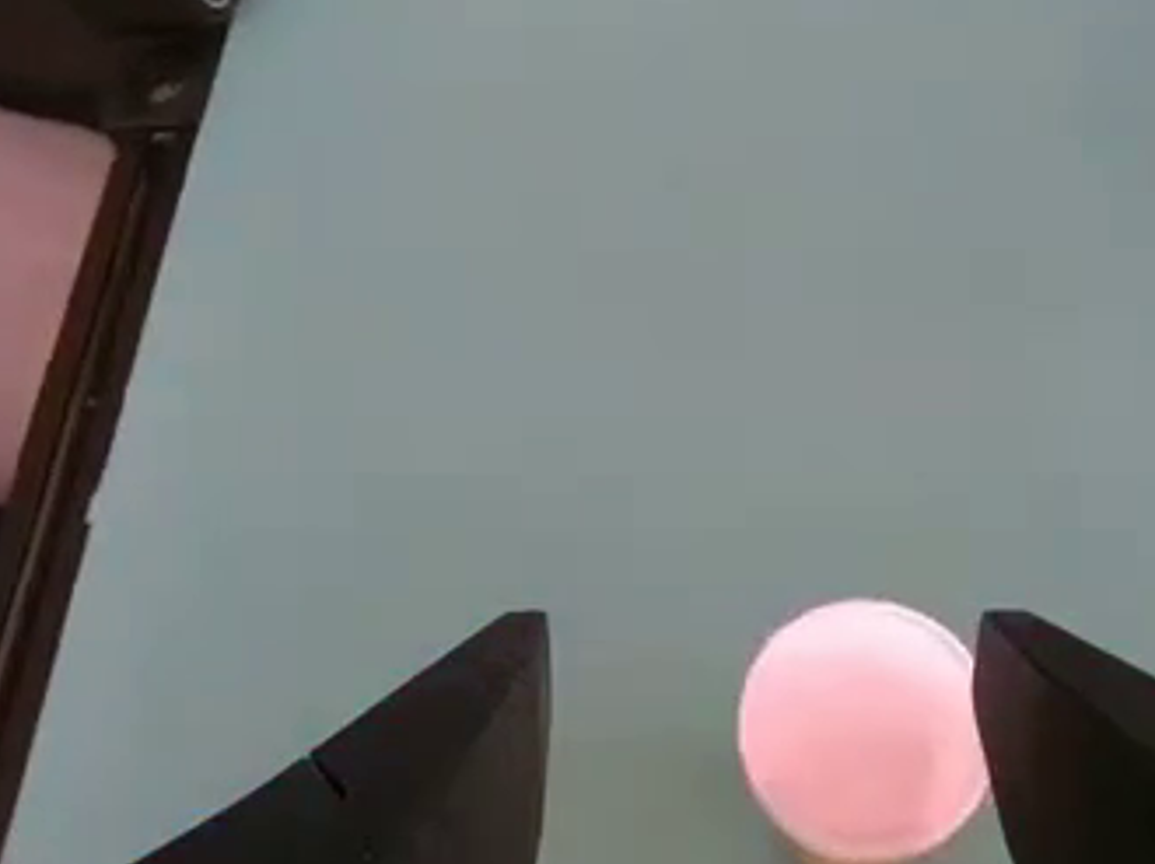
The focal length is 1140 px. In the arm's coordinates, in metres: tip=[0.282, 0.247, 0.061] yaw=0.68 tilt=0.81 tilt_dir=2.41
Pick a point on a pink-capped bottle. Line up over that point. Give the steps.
Pink-capped bottle: pixel (862, 729)
Spot straight below the gripper: (795, 690)
Offset right in the image ≈ 0.006 m
Offset up in the image ≈ -0.004 m
Image right, in the arm's axes = (cos(yaw), sin(yaw)) = (cos(0.68), sin(0.68)) = (0.778, 0.629)
Image up, in the arm's axes = (-sin(yaw), cos(yaw)) = (-0.629, 0.778)
Move = offset right × image right + offset up × image up = 0.006 × (0.778, 0.629) + (-0.004) × (-0.629, 0.778) = (0.007, 0.001) m
Target = tip + move = (0.282, 0.247) + (0.007, 0.001) = (0.289, 0.248) m
Length of the move = √(0.007² + 0.001²) = 0.007 m
Lined up before moving (within 0.02 m)? 0.007 < 0.02, so yes
